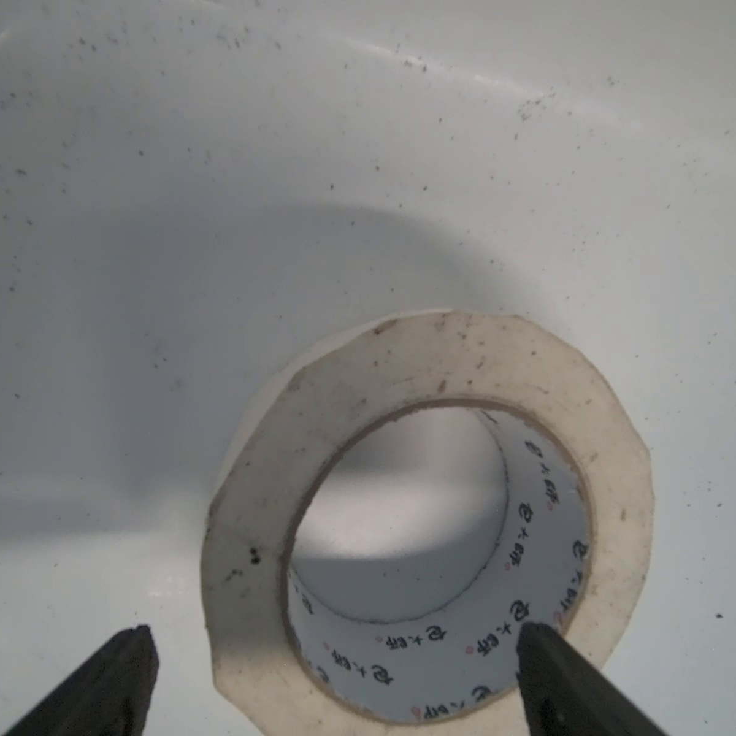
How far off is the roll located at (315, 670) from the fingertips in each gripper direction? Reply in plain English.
6 millimeters to the left, 8 millimeters down and 7 millimeters back to reach the roll.

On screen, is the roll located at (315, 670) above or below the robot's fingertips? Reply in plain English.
In the frame, the roll located at (315, 670) is below the robot's fingertips.

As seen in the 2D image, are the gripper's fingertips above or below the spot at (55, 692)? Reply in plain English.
The gripper's fingertips appear above the spot at (55, 692) in the 2D image.

